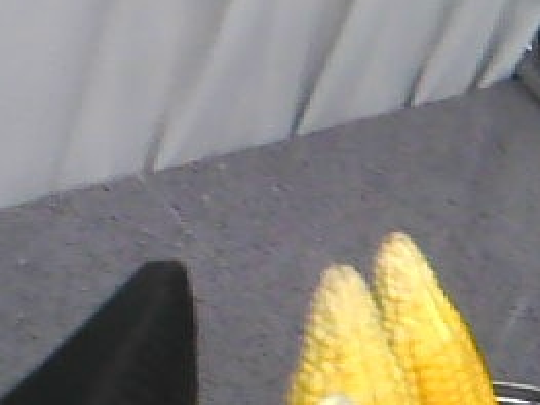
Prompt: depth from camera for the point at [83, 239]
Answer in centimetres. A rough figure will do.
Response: About 63 centimetres

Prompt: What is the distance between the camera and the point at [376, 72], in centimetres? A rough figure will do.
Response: About 78 centimetres

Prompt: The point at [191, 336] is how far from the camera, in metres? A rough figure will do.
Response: About 0.12 metres

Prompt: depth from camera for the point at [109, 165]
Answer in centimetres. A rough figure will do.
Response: About 67 centimetres

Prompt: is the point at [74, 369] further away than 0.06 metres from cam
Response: Yes

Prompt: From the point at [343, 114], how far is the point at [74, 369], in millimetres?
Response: About 699 millimetres

